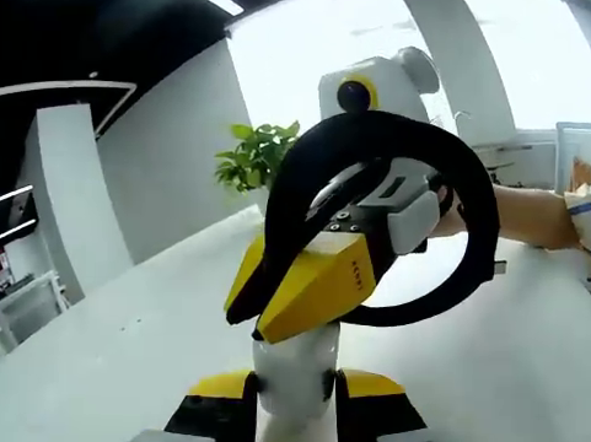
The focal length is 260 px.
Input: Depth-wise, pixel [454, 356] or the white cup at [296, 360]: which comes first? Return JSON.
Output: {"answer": "white cup at [296, 360]"}
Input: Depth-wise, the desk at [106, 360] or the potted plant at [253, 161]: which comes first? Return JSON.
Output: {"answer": "desk"}
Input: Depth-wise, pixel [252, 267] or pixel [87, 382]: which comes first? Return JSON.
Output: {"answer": "pixel [252, 267]"}
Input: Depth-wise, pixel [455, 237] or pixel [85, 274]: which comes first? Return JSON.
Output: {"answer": "pixel [455, 237]"}
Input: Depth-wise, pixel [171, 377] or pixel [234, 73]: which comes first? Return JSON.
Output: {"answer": "pixel [171, 377]"}
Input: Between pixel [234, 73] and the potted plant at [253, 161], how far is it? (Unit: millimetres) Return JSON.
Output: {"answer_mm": 1879}
